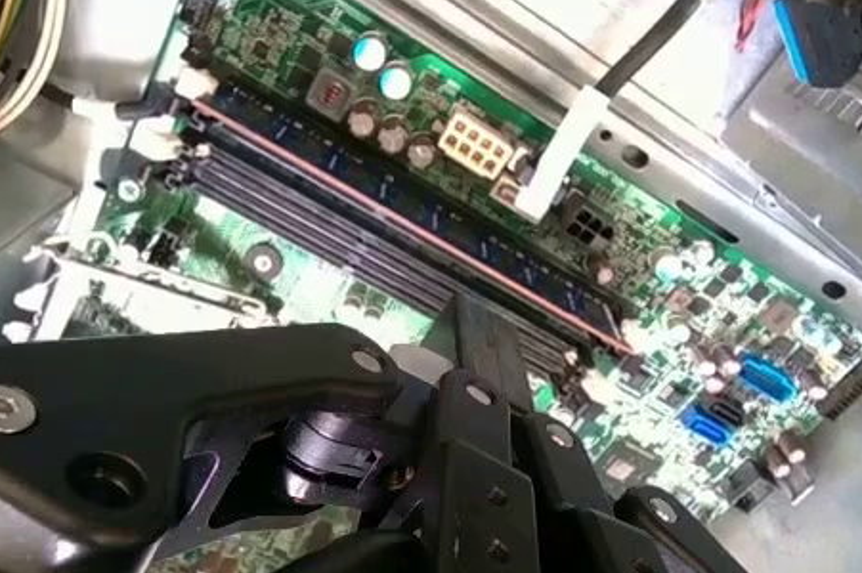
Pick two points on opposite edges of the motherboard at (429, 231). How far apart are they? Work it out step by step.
Physical size ≈ 23.9 cm
Endpoints: (146, 124), (857, 394)
Size in the image = √((857 − 146)² + (394 − 124)²) = 761 px
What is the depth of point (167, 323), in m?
0.24
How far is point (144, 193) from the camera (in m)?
0.23
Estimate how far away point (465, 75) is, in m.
0.21
